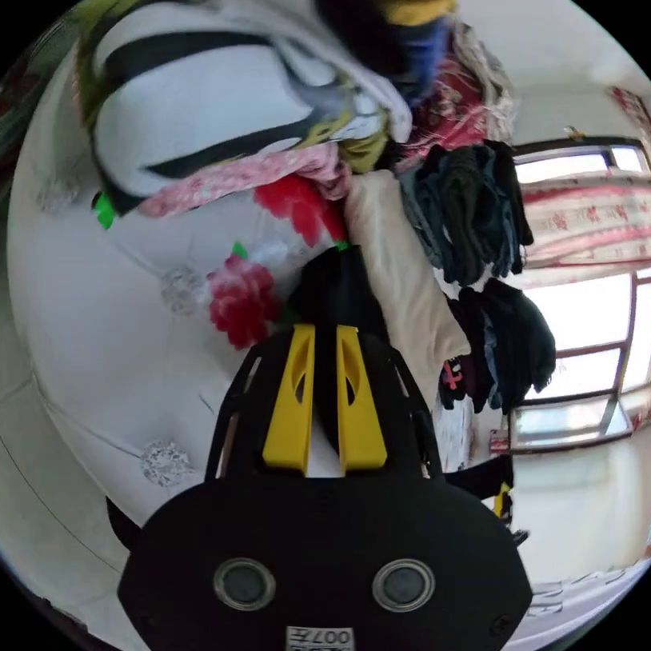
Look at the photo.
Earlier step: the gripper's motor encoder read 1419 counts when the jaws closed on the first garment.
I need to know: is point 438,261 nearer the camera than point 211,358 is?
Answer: nope
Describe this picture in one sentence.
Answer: A black gripper with yellow fingers is held over a pale padded surface with a floral cover, with piles of clothes around it and a bright window to the right.
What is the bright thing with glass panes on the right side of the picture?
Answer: It is a window.
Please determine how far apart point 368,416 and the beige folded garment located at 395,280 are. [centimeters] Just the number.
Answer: 30.8
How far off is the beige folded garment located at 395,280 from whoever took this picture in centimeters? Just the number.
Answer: 34.6
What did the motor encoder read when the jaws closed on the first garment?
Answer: It read 1419 counts.
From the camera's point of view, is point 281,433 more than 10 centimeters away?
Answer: nope
